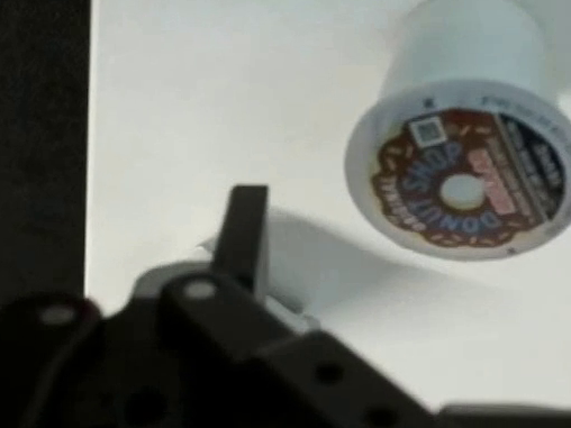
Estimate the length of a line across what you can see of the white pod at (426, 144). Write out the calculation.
Physical size ≈ 4.4 cm
Opposite edges: (347, 174), (551, 98)
Size in the image = √((551 − 347)² + (174 − 98)²) = 218 px
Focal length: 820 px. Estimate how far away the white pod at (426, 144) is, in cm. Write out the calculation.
Depth = focal length × physical size / size in the image = 820 × 4.4 / 218 = 16.6 cm
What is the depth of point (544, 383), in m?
0.276
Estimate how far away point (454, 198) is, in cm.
16.6
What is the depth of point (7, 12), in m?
1.370
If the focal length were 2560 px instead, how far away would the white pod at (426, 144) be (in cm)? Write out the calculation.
Depth = focal length × physical size / size in the image = 2560 × 4.4 / 218 = 51.7 cm
